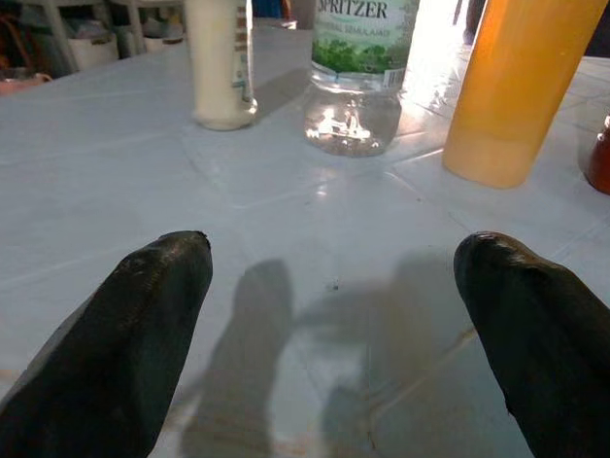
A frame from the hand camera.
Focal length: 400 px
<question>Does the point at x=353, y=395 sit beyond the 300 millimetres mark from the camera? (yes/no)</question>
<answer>no</answer>
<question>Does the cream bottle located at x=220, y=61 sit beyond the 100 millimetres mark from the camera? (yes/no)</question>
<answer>yes</answer>
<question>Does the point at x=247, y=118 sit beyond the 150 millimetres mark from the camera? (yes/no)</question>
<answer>yes</answer>
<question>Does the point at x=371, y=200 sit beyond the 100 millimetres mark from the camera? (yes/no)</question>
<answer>yes</answer>
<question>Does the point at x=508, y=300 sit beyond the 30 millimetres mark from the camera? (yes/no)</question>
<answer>yes</answer>
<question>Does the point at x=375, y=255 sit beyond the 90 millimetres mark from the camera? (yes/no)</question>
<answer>yes</answer>
